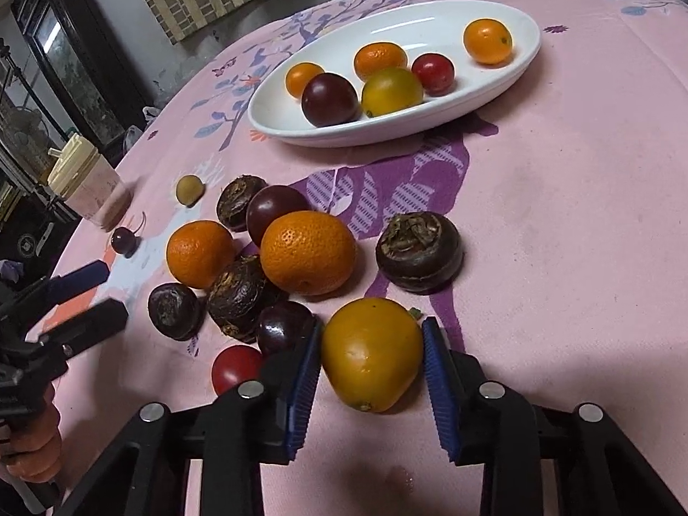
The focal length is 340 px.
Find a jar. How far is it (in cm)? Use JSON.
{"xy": [85, 178], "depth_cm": 29.0}
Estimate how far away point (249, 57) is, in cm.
51.8
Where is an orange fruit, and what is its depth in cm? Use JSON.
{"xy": [308, 250], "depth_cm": 13.8}
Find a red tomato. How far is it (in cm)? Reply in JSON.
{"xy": [238, 364], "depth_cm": 12.4}
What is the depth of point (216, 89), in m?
0.478
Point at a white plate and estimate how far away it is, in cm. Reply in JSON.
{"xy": [420, 29], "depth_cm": 30.5}
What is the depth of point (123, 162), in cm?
46.7
